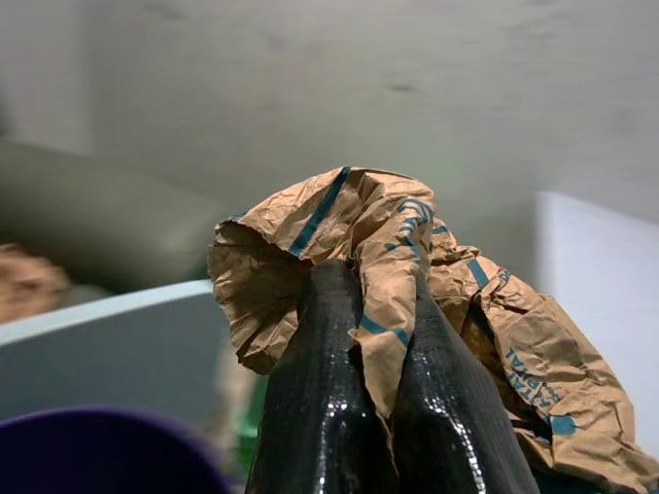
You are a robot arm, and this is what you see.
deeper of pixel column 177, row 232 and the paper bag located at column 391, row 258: Pixel column 177, row 232
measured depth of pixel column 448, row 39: 82.0 cm
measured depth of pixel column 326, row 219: 11.0 cm
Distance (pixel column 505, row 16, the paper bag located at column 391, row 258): 88.8 cm
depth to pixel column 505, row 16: 78.6 cm
